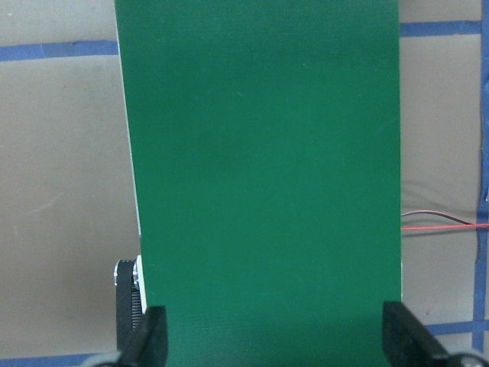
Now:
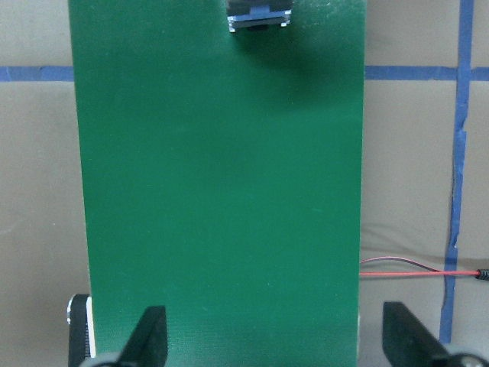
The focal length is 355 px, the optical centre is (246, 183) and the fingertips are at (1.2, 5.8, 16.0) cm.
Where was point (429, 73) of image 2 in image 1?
[454, 27]
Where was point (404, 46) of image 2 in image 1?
[428, 2]
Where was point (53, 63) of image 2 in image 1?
[86, 37]
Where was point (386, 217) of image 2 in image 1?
[416, 174]
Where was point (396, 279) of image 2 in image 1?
[430, 234]
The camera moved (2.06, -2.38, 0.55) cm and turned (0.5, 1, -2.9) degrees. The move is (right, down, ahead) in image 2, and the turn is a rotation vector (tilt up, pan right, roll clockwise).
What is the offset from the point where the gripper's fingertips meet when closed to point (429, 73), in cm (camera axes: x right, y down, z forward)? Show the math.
In image 1: (454, 27)
Lens distortion: small
With the camera's turn undone = (454, 27) rotated by (-0.5, -1, 2.9) degrees = (452, 43)
Parallax in y = 43 - 73 = -30 px
Pixels from centre = 43 - 183 = -140 px
Depth = (focal length * move down - pixels from centre * move ahead) / parallax = (355 * (-2.38) - (-140) * 0.55) / (-30) = (-844.9 - (-77)) / (-30) = -767.9 / (-30) = 25.6 cm
Right of the camera = (x - centre x) * depth / focal length = (429 - 246) * 25.6 / 355 = 13.2 cm
Down from the camera = (y - centre y) * depth / focal length = (73 - 183) * 25.6 / 355 = -7.9 cm
From the fingertips = (right, down, depth) - fingertips = (13.2, -7.9, 25.6) - (1.2, 5.8, 16.0) = (12.0, -13.7, 9.6) cm
Is that point where the fingertips would close? no
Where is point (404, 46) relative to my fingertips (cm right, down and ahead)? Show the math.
In image 1: (428, 2)
Lens distortion: small
With the camera's turn undone = (428, 2) rotated by (-0.5, -1, 2.9) degrees = (428, 17)
Parallax in y = 17 - 46 = -29 px
Pixels from centre = 17 - 183 = -166 px
Depth = (focal length * move down - pixels from centre * move ahead) / parallax = (355 * (-2.38) - (-166) * 0.55) / (-29) = (-844.9 - (-91.3)) / (-29) = -753.6 / (-29) = 26.0 cm
Right of the camera = (x - centre x) * depth / focal length = (404 - 246) * 26.0 / 355 = 11.6 cm
Down from the camera = (y - centre y) * depth / focal length = (46 - 183) * 26.0 / 355 = -10.0 cm
From the fingertips = (right, down, depth) - fingertips = (11.6, -10.0, 26.0) - (1.2, 5.8, 16.0) = (10.4, -15.8, 10.0) cm
Is that point where the fingertips would close? no
